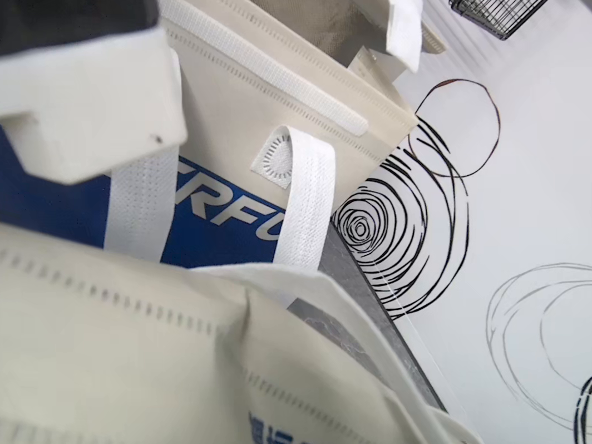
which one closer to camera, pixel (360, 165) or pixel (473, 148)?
Looks like pixel (360, 165).
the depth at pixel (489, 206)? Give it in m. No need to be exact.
Looks like 0.51 m.
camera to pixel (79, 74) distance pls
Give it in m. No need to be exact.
0.06 m.
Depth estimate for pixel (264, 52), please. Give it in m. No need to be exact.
Looks like 0.18 m.
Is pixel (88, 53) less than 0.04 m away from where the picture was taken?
no
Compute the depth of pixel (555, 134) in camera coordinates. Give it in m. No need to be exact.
0.46 m.
